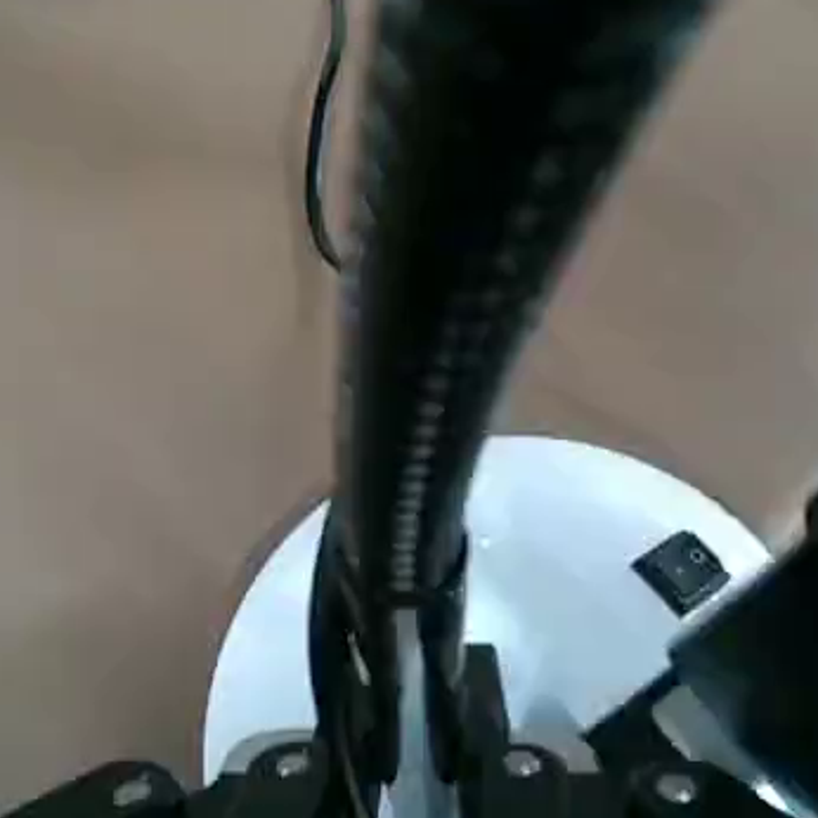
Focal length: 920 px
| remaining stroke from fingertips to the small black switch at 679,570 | 6.9 centimetres |
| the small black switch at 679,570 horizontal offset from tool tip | right by 5.6 centimetres |
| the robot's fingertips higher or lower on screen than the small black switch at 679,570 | lower |
